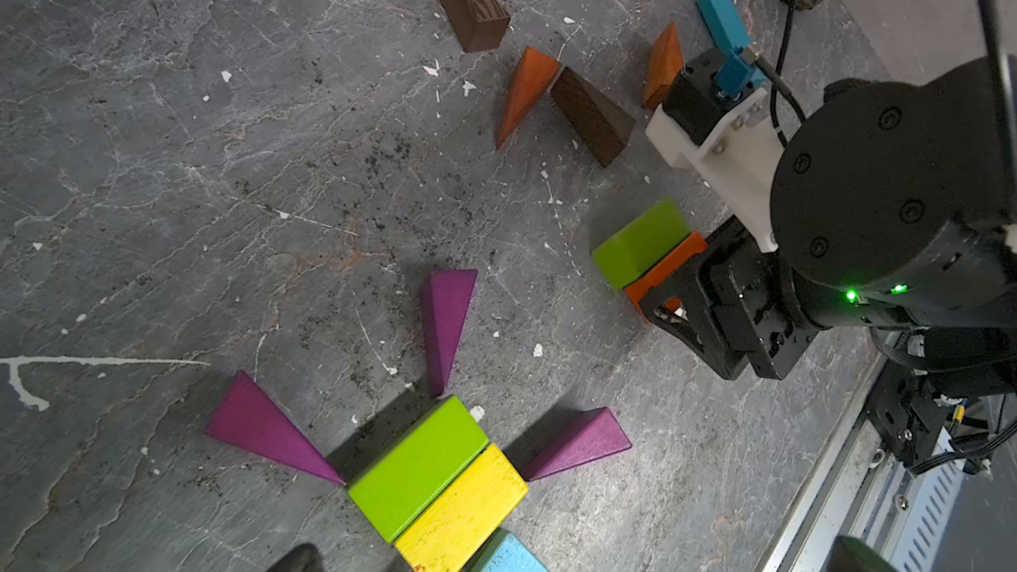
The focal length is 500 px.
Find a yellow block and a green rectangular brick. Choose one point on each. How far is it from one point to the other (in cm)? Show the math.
Yellow block: pixel (444, 537), depth: about 22.7 cm
Green rectangular brick: pixel (439, 446), depth: about 23.5 cm
Gap across the image: about 3.6 cm
Depth gap = 23.5 - 22.7 = 0.8 cm
Distance = sqrt(gap across the image^2 + depth gap^2) = sqrt(3.6^2 + 0.8^2) = 3.7 cm
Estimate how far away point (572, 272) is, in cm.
32.8
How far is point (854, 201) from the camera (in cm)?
14.7
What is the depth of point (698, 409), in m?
0.344
